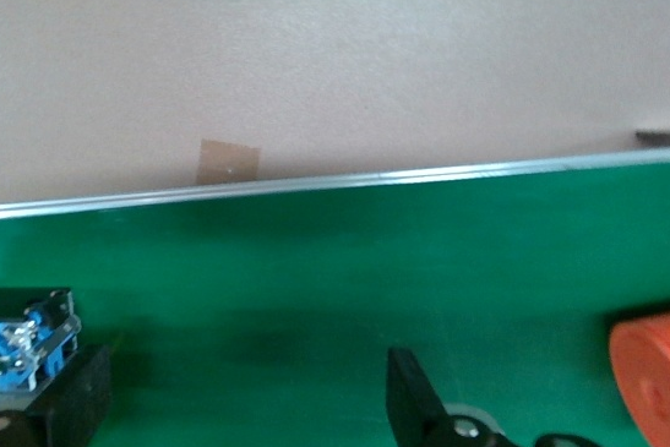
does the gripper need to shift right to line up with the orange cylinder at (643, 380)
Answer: yes
